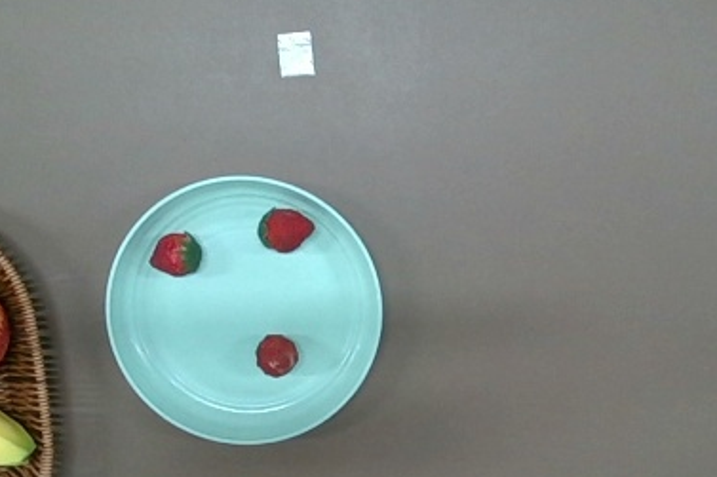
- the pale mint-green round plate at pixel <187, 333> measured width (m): 0.198
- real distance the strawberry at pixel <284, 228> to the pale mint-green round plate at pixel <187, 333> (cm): 11.4
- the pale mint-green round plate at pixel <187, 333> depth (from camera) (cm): 55.5
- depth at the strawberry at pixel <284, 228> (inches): 20.4
